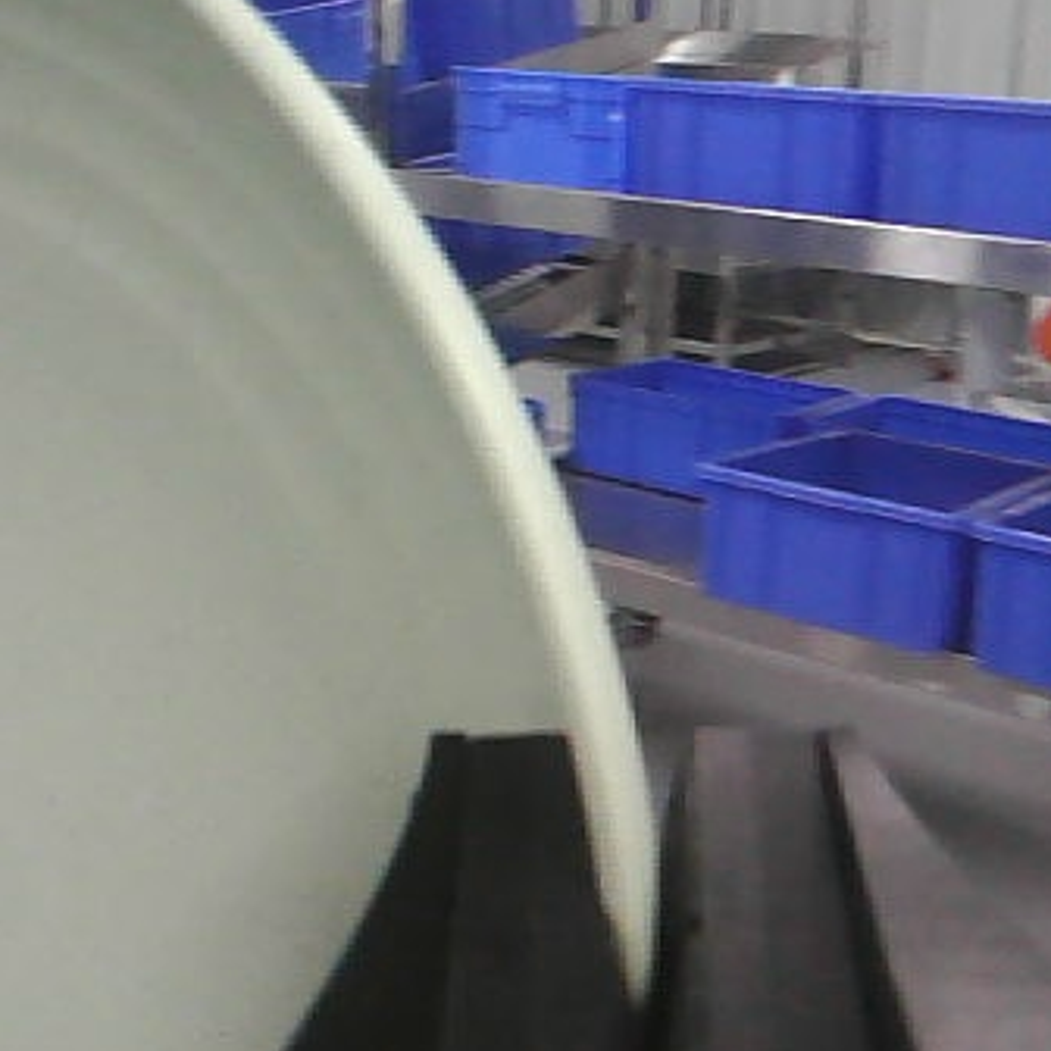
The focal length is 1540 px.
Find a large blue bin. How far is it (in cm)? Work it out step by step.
Pixel: (836, 530)
Endpoints: (708, 504), (972, 556)
Size in pixels = √((972 − 708)² + (556 − 504)²) = 269 px
Actual size ≈ 35.0 cm
Distance from the camera = focal length × actual size / size in pixels = 1540 × 35.0 / 269 = 200.4 cm
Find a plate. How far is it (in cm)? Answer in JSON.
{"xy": [104, 502], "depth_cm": 14.3}
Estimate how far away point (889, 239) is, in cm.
190.8
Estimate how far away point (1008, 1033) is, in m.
0.08
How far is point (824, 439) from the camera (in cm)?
226.0
